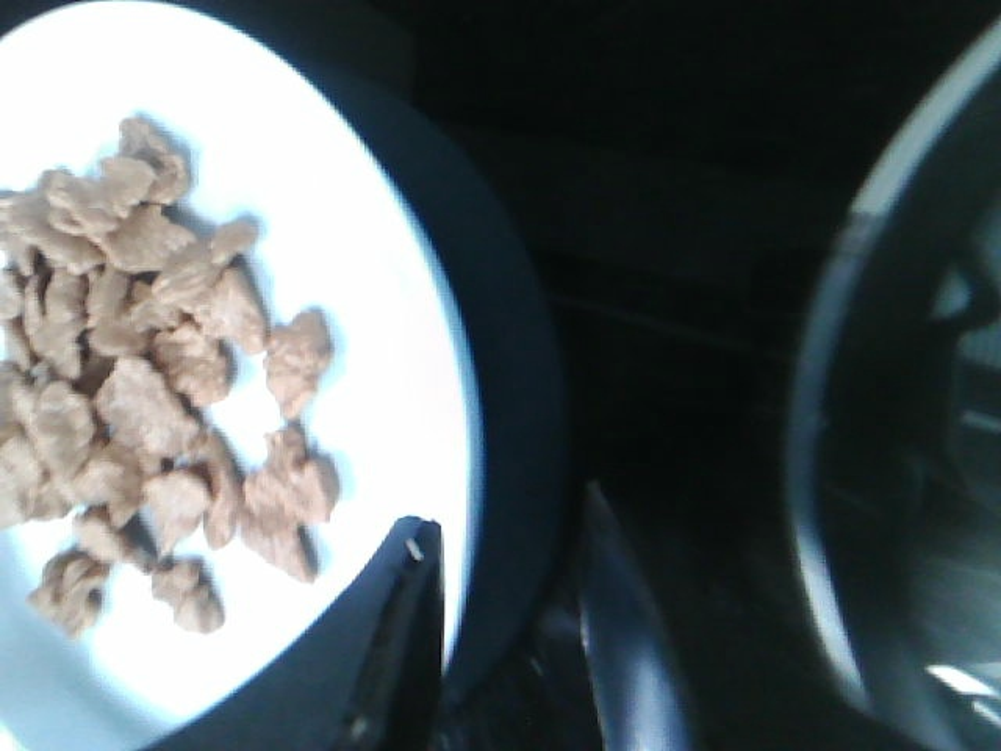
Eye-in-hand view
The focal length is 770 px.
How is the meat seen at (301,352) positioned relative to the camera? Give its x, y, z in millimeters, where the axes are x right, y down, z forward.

(-43, -1, 170)

